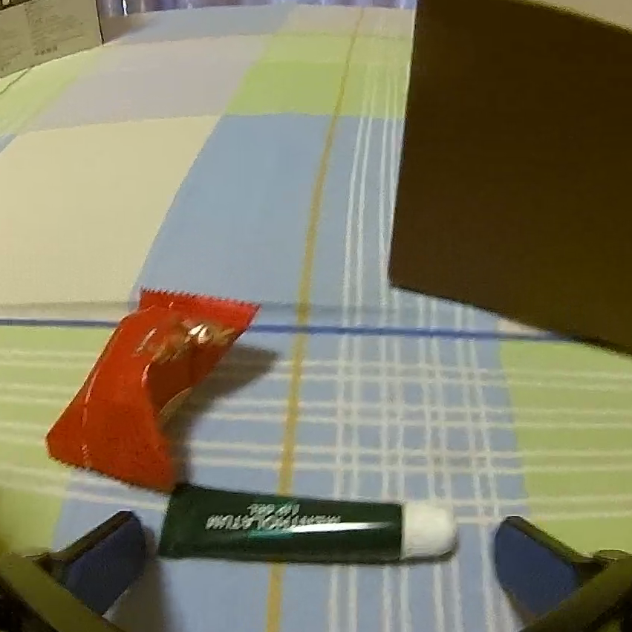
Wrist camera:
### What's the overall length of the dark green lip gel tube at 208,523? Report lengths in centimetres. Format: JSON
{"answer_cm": 8.2}

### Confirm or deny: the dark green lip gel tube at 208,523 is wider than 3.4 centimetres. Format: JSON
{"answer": false}

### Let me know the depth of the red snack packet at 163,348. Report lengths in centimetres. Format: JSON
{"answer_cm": 16.3}

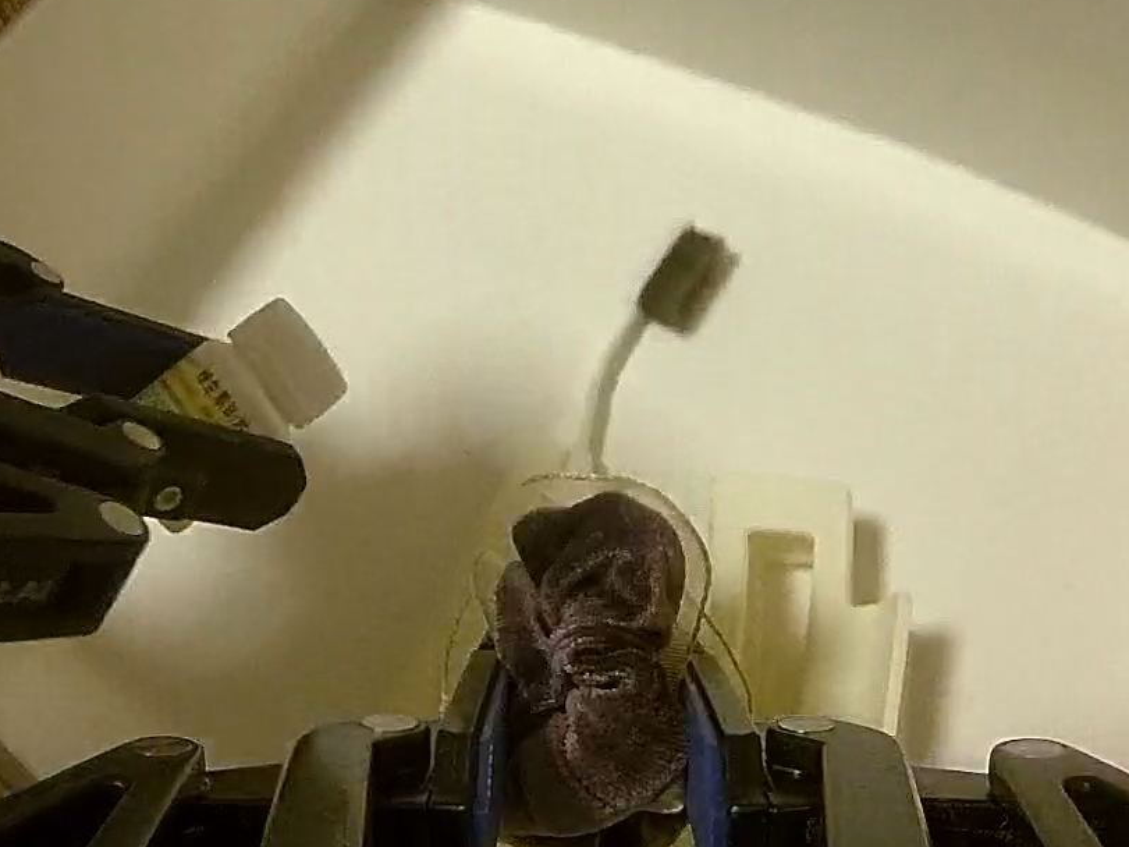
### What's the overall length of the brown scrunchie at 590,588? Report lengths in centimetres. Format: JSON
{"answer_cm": 4.3}

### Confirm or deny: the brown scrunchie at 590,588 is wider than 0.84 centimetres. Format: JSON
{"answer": true}

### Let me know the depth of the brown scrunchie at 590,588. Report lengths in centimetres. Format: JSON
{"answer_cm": 13.1}

